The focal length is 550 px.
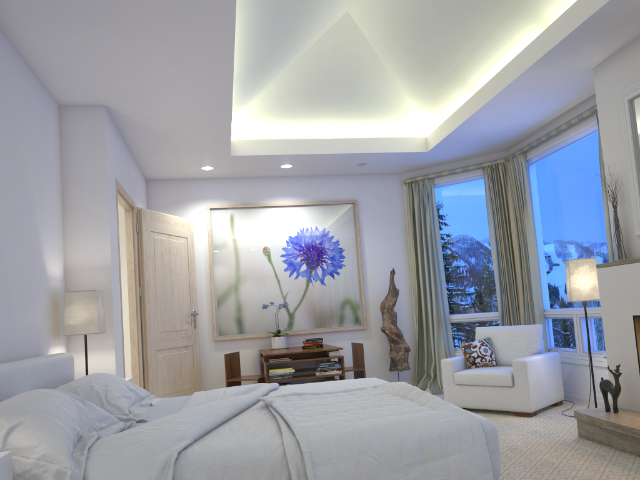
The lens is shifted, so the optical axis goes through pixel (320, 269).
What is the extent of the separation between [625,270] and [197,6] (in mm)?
2984

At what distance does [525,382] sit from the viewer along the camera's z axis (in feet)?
14.4

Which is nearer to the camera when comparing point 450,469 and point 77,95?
point 450,469

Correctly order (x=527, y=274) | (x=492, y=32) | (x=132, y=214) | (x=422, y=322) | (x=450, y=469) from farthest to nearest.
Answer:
(x=422, y=322) → (x=527, y=274) → (x=132, y=214) → (x=492, y=32) → (x=450, y=469)

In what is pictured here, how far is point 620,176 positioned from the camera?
367 centimetres

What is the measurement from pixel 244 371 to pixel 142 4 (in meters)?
4.02

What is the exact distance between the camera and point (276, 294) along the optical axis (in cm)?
607

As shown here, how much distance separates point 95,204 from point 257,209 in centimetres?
247

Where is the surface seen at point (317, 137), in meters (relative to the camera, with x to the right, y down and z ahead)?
(-0.02, -1.33, 5.60)

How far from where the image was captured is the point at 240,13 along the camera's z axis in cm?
345

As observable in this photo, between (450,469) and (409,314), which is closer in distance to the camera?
(450,469)

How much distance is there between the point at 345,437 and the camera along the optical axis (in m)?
1.89

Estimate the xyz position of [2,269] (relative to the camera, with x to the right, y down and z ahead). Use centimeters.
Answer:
(-153, 0, 268)

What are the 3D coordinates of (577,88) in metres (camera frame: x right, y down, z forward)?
(1.96, -1.38, 4.21)

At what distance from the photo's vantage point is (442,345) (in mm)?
6078

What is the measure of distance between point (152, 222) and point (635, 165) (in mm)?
3953

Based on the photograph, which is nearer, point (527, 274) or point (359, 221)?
point (527, 274)

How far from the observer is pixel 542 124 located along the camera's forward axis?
5032 mm

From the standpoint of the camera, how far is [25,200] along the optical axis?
10.00ft

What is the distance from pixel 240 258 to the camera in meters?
6.04

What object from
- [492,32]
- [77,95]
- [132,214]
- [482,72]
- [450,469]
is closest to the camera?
[450,469]

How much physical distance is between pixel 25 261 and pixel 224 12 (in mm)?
1692

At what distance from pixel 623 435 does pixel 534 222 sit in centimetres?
258
